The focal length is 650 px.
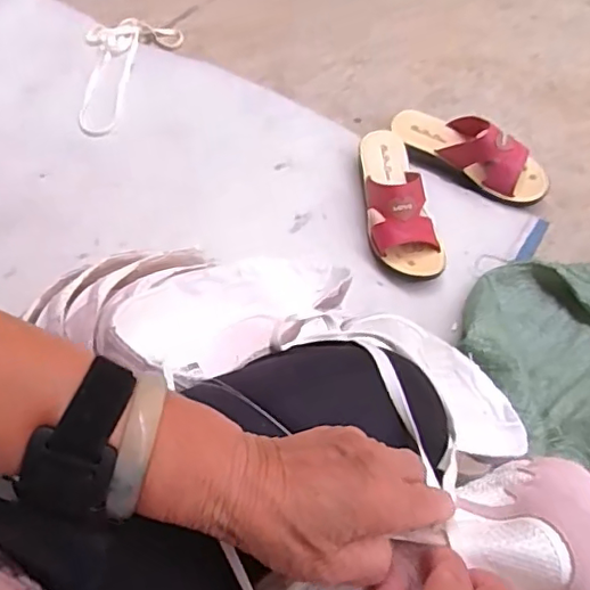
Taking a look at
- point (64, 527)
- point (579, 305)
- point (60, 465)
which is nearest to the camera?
point (60, 465)

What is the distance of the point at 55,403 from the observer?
25.8 cm

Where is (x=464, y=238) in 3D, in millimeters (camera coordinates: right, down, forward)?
(225, -75, 882)

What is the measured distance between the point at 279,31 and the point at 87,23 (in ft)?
1.041

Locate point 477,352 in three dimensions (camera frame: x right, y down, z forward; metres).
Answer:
(0.215, 0.069, 0.773)

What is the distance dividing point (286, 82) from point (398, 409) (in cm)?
72.7

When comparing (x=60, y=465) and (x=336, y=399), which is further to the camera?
(x=336, y=399)

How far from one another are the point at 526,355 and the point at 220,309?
1.450 feet

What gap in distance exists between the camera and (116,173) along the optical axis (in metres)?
0.952

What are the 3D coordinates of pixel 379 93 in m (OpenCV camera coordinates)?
(0.128, -0.305, 1.007)

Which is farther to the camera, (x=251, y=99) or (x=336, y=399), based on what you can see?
(x=251, y=99)

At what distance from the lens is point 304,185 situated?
92.8cm

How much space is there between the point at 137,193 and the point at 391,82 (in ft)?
1.386

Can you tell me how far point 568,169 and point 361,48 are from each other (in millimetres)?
363

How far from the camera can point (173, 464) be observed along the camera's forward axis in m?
0.269

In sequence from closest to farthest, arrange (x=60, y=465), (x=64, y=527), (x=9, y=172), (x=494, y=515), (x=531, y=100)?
(x=60, y=465), (x=64, y=527), (x=494, y=515), (x=9, y=172), (x=531, y=100)

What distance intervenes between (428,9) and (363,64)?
15.6 centimetres

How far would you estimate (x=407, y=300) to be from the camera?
845mm

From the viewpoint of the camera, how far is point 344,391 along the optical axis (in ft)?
1.318

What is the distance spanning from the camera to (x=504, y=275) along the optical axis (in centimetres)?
86.3

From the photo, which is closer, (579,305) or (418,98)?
(579,305)

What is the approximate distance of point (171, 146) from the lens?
97.0 cm

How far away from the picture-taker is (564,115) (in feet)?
3.321
